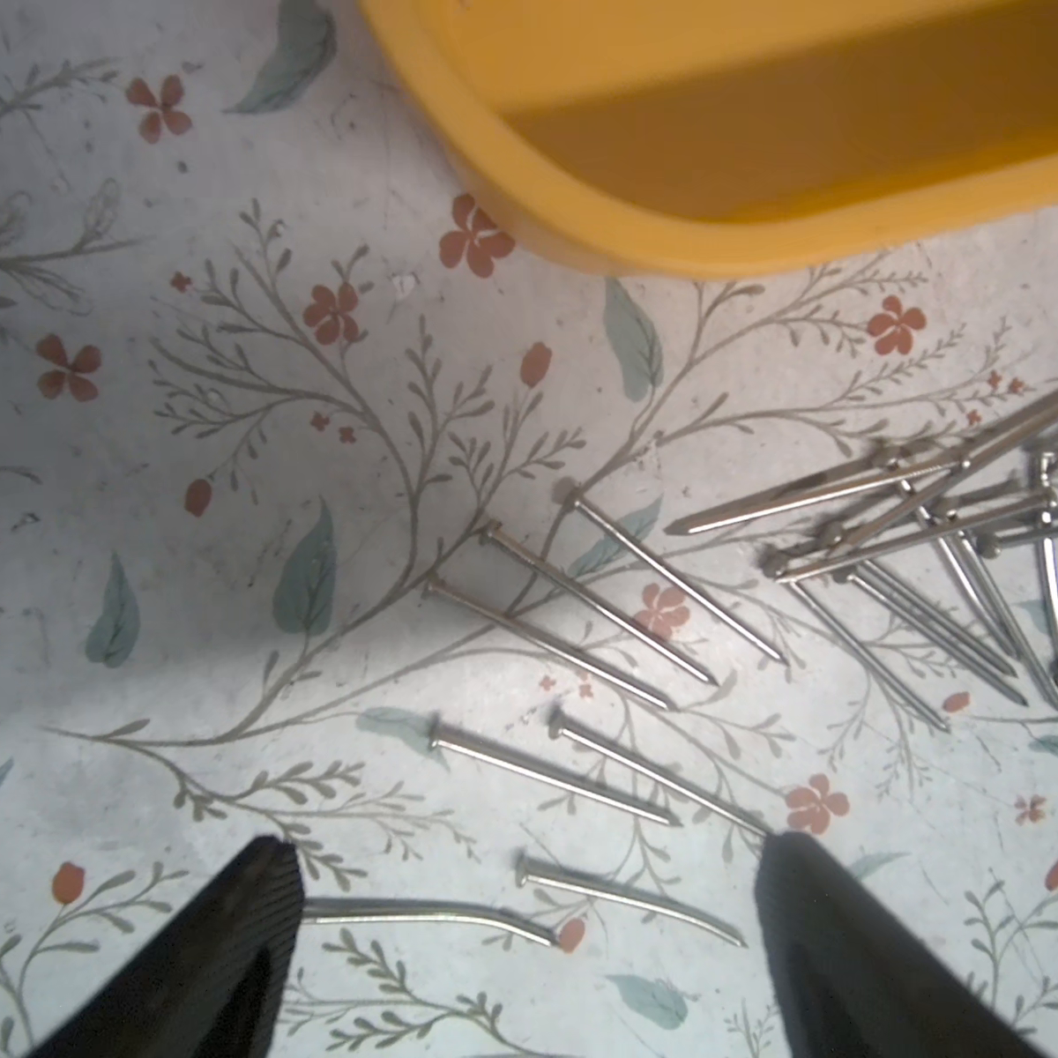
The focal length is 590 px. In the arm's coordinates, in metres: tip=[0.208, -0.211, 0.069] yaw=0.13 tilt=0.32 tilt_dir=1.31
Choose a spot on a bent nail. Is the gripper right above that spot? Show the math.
Bent nail: pixel (427, 911)
Going straight down, the gripper lands at: (493, 698)
Offset right in the picture ≈ -0.019 m
Offset up in the picture ≈ -0.057 m
Picture right, in the arm's axes = (cos(yaw), sin(yaw)) = (cos(0.13), sin(0.13)) = (0.992, 0.130)
Picture up, in the arm's axes = (-sin(yaw), cos(yaw)) = (-0.130, 0.992)
Move = offset right × picture right + offset up × picture up = -0.019 × (0.992, 0.130) + (-0.057) × (-0.130, 0.992) = (-0.011, -0.059) m
Goal = tip + move = (0.208, -0.211) + (-0.011, -0.059) = (0.197, -0.270) m
Length of the move = √((-0.011)² + (-0.059)²) = 0.060 m
Lined up (within 0.02 m)? 0.060 ≥ 0.02, so no
